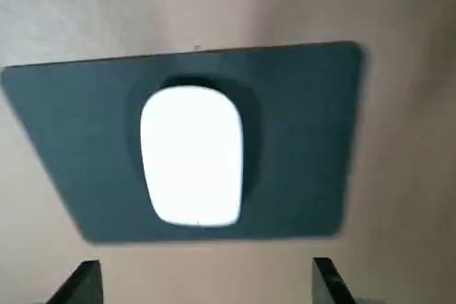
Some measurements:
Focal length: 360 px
Depth reading at the mouse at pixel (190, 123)?
=> The camera depth at the mouse is 188 mm.
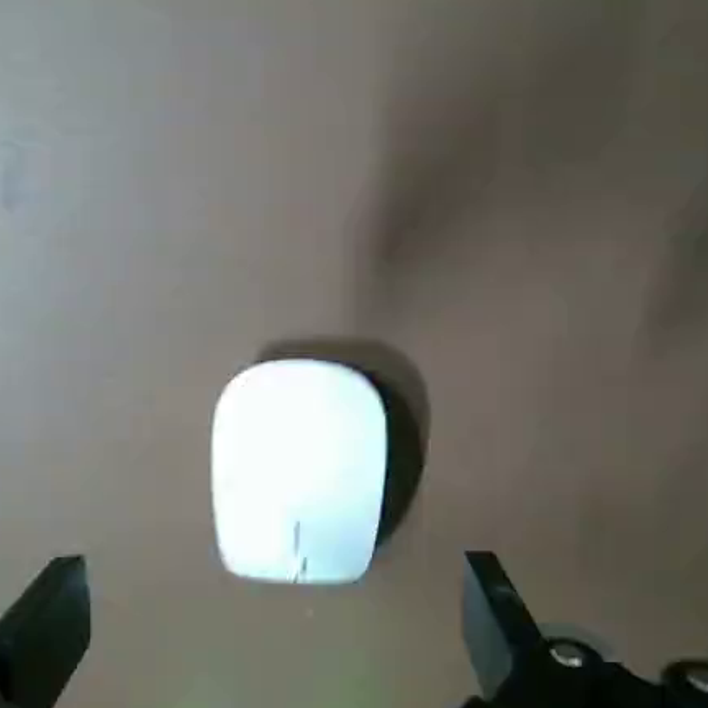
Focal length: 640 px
Depth reading at the mouse?
=> The camera depth at the mouse is 207 mm.
